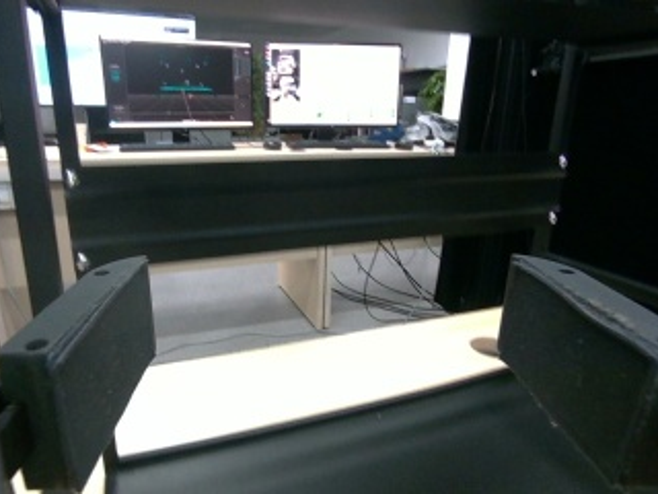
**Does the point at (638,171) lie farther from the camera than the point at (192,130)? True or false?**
false

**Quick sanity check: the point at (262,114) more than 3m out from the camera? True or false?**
false

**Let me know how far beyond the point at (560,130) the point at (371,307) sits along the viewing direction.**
1.50m

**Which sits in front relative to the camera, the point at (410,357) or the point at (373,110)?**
the point at (410,357)

